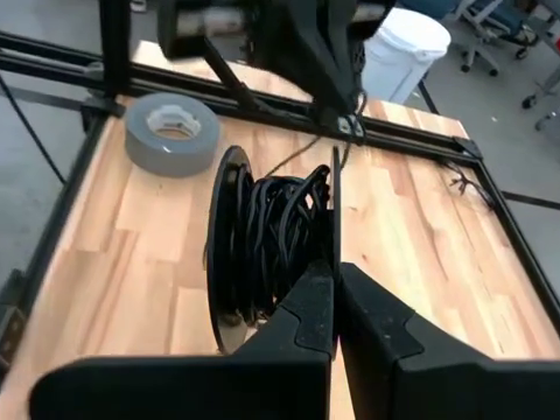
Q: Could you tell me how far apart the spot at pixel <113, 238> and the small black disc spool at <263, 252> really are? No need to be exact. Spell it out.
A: Sixteen inches
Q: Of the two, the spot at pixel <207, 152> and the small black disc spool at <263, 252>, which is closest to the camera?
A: The small black disc spool at <263, 252>
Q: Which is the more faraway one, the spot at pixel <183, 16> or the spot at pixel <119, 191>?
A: The spot at pixel <119, 191>
